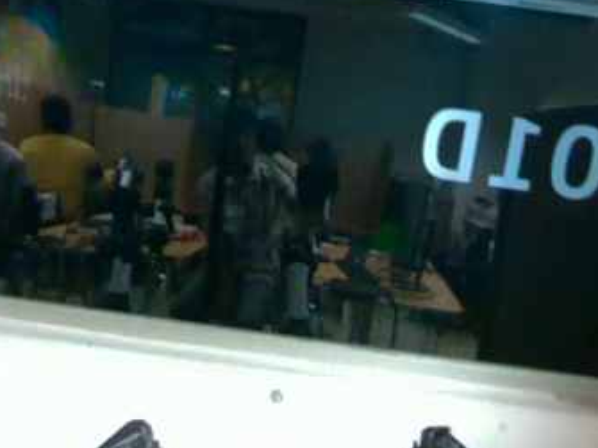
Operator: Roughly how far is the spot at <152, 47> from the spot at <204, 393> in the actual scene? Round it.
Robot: approx. 0.44 meters
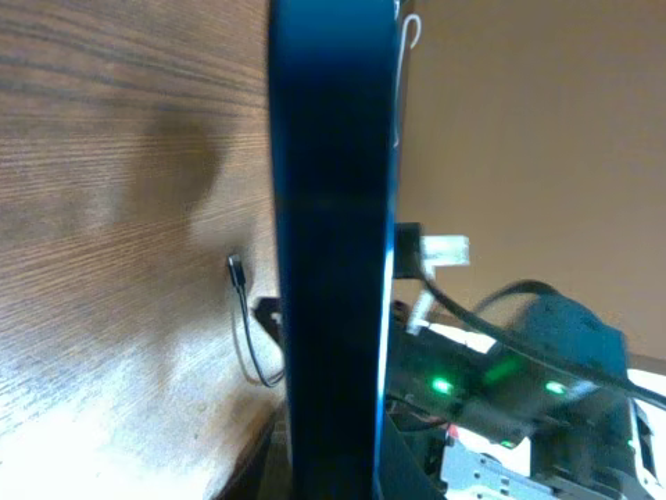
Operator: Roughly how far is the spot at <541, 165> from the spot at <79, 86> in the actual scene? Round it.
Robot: approx. 0.76 meters
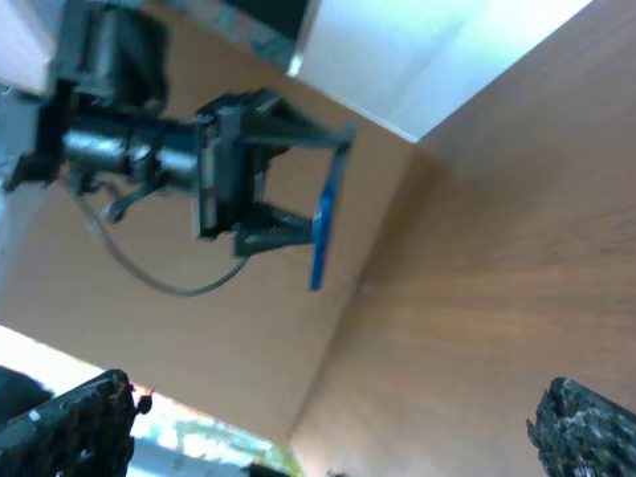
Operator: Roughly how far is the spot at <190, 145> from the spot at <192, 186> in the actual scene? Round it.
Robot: approx. 0.03 meters
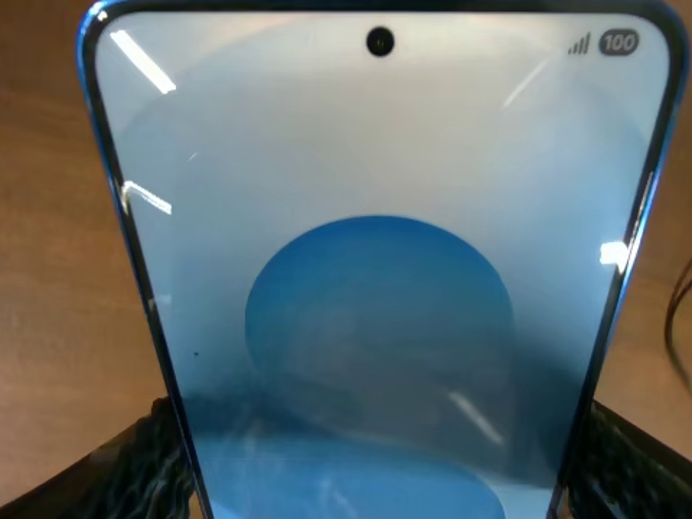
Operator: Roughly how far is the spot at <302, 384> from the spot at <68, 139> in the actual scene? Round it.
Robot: approx. 0.33 meters
